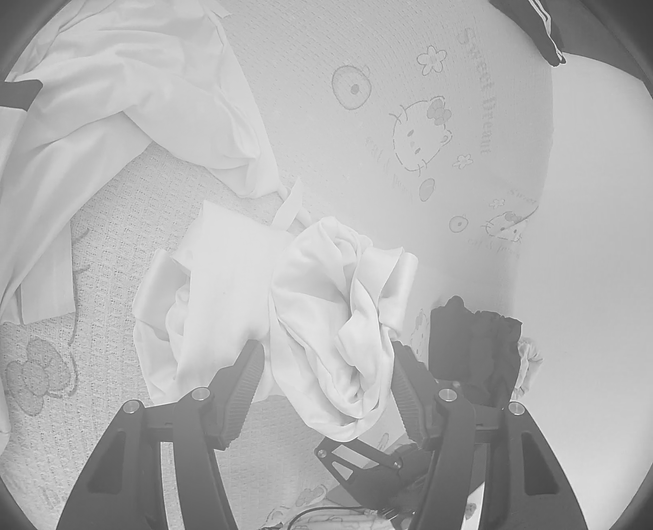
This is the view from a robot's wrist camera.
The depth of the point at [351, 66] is 21.1 centimeters.
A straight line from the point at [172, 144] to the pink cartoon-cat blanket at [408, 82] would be 31.2 centimeters long.
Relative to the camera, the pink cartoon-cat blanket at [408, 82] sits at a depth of 24.9 centimeters.
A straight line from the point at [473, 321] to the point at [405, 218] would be 27.4 centimeters long.
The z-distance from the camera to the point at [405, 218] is 41.5 centimeters.
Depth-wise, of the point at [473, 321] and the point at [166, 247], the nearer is the point at [166, 247].
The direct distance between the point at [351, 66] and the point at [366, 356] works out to 29.7 centimeters.
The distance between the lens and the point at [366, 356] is 9.8 centimeters.
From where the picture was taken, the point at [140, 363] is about 9.8 centimeters away.
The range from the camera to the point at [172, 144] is 9.8 centimeters.
